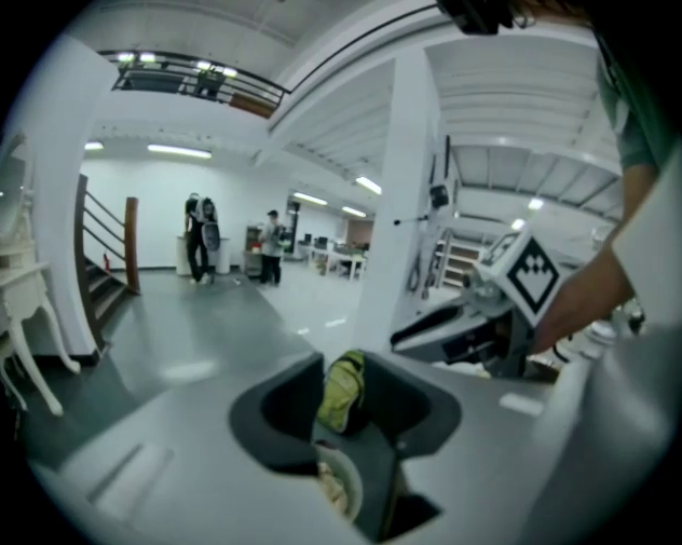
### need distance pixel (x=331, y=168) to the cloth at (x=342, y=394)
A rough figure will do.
Close to 371 centimeters.

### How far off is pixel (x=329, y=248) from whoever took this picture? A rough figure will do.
About 585 centimeters.

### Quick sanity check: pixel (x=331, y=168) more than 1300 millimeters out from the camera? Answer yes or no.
yes

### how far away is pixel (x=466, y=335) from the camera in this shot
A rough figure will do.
About 13 centimeters.

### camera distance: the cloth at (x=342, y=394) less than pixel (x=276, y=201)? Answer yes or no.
yes

